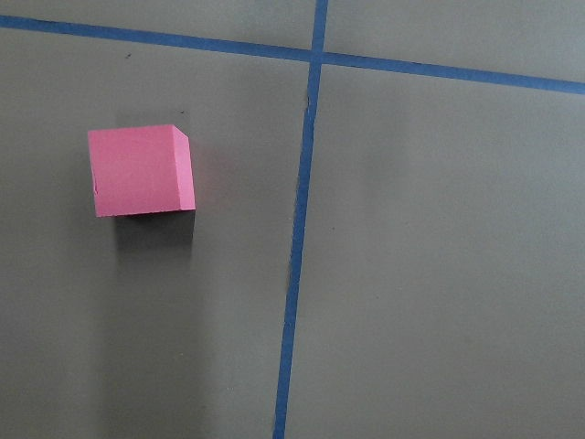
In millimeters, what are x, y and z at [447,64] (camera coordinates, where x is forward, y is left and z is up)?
(373, -136, 136)

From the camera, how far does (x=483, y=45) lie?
37.4 cm

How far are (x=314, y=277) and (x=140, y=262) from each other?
151 millimetres

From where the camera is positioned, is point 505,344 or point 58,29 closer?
point 58,29

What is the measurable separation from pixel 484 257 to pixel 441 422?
153 millimetres

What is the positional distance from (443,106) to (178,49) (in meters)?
0.235

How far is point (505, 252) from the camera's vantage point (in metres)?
0.379

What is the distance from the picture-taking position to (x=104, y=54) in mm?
357

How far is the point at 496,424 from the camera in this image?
1.252ft

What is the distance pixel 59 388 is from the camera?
0.360m

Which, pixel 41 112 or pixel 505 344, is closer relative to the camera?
pixel 41 112

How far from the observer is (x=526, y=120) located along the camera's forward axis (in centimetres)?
37.8

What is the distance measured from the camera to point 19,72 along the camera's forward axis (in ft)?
1.160

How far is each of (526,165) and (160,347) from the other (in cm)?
36.0

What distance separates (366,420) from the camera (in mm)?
375

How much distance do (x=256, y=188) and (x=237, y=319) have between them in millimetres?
115

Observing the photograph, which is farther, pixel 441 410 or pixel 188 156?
pixel 441 410

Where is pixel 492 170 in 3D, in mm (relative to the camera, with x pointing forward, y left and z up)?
(377, -177, 42)

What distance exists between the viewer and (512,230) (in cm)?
37.9

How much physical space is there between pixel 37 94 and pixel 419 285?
0.367 metres

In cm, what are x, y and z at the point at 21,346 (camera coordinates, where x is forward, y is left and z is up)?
(35.7, 23.1, -10.9)
